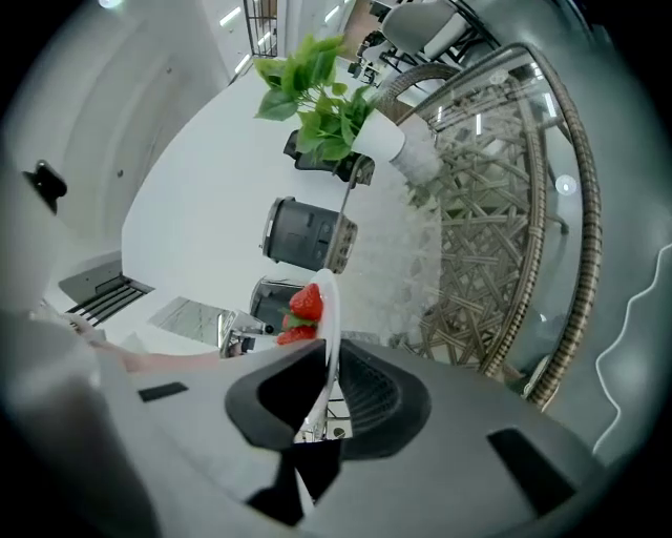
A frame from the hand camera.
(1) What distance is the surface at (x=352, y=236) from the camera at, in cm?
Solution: 47.2 centimeters.
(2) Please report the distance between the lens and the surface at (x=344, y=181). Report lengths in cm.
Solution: 149.9 centimeters.
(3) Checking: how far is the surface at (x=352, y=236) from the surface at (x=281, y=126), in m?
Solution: 2.039 meters.
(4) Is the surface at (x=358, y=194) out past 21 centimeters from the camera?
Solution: Yep.
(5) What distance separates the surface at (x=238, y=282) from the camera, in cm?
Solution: 192.7 centimeters.
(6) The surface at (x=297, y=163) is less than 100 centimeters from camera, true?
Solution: Nope.
